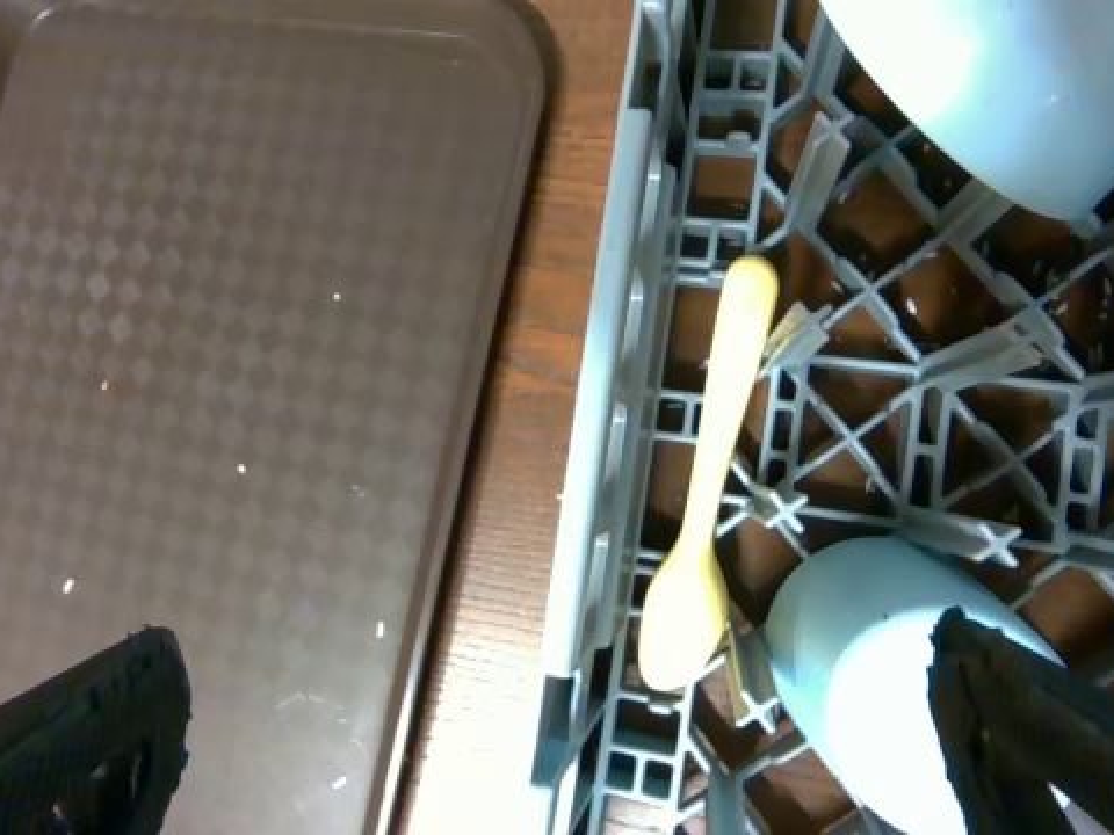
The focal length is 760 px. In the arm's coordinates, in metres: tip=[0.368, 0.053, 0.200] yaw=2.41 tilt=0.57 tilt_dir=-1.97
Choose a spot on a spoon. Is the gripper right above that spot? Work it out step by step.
Spoon: at (681, 629)
Spot straight below the gripper: (650, 559)
Offset right in the image ≈ 0.011 m
Offset up in the image ≈ -0.023 m
Image right, in the arm's axes = (cos(yaw), sin(yaw)) = (cos(2.41), sin(2.41)) = (-0.744, 0.668)
Image up, in the arm's axes = (-sin(yaw), cos(yaw)) = (-0.668, -0.744)
Move = offset right × image right + offset up × image up = 0.011 × (-0.744, 0.668) + (-0.023) × (-0.668, -0.744) = (0.007, 0.024) m
Goal = tip + move = (0.368, 0.053) + (0.007, 0.024) = (0.375, 0.077) m
Distance to move = √(0.007² + 0.024²) = 0.025 m
Lined up (within 0.02 m)? 0.025 ≥ 0.02, so no
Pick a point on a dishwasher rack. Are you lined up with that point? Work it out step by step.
Dishwasher rack: at (727, 105)
Spot straight below the gripper: (650, 559)
Offset right in the image ≈ 0.032 m
Offset up in the image ≈ 0.174 m
Image right, in the arm's axes = (cos(yaw), sin(yaw)) = (cos(2.41), sin(2.41)) = (-0.744, 0.668)
Image up, in the arm's axes = (-sin(yaw), cos(yaw)) = (-0.668, -0.744)
Move = offset right × image right + offset up × image up = 0.032 × (-0.744, 0.668) + 0.174 × (-0.668, -0.744) = (-0.140, -0.108) m
Goal = tip + move = (0.368, 0.053) + (-0.140, -0.108) = (0.228, -0.055) m
Distance to move = √((-0.140)² + (-0.108)²) = 0.177 m
Lined up (within 0.02 m)? 0.177 ≥ 0.02, so no
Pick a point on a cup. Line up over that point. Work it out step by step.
Cup: at (1043, 84)
Spot straight below the gripper: (650, 559)
Offset right in the image ≈ 0.104 m
Offset up in the image ≈ 0.124 m
Image right, in the arm's axes = (cos(yaw), sin(yaw)) = (cos(2.41), sin(2.41)) = (-0.744, 0.668)
Image up, in the arm's axes = (-sin(yaw), cos(yaw)) = (-0.668, -0.744)
Move = offset right × image right + offset up × image up = 0.104 × (-0.744, 0.668) + 0.124 × (-0.668, -0.744) = (-0.160, -0.023) m
Goal = tip + move = (0.368, 0.053) + (-0.160, -0.023) = (0.208, 0.030) m
Distance to move = √((-0.160)² + (-0.023)²) = 0.162 m
Lined up before moving (within 0.02 m)? 0.162 ≥ 0.02, so no
